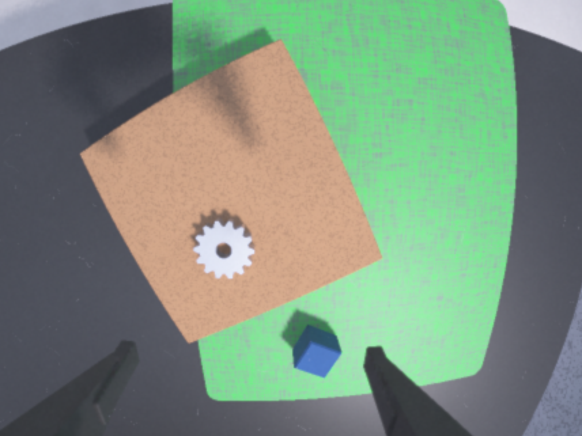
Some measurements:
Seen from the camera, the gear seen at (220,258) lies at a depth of 227 millimeters.
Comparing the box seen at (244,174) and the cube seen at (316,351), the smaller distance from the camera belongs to the box.
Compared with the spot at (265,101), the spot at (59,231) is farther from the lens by 43 millimeters.
